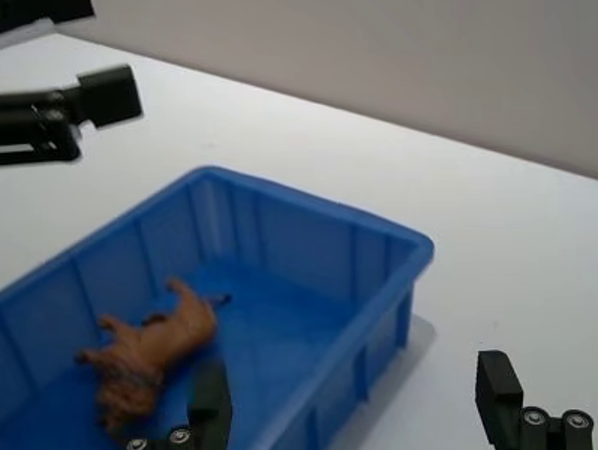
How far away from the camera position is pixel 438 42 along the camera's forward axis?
541 mm

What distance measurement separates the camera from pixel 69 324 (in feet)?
1.131

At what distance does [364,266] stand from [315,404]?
0.121 meters

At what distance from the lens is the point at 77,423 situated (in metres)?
0.325

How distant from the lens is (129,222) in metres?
0.362

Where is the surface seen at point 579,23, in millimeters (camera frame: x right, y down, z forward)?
(224, -162, 457)

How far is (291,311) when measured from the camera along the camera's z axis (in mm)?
387

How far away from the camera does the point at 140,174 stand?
0.546m

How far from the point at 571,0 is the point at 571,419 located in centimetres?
40.9

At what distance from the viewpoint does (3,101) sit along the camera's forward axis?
0.648 feet

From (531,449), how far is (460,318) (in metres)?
0.243

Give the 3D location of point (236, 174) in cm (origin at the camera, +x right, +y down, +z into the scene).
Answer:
(-4.2, -3.4, 40.0)

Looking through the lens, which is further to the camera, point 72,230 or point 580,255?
point 72,230

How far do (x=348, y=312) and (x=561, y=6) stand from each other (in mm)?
303

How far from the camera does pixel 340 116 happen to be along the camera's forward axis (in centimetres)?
62.3

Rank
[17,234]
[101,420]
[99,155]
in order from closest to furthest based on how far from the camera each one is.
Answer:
[101,420]
[17,234]
[99,155]

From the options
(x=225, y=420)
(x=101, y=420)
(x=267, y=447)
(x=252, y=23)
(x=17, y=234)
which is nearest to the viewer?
(x=225, y=420)

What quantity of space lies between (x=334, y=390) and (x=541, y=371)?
13.6cm

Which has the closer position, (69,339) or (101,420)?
(101,420)

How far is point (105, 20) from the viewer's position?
2.720 feet

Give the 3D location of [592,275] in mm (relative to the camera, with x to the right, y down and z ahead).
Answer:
(207, 35, 402)

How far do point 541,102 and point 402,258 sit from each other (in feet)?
0.852

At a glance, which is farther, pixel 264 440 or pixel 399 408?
pixel 399 408
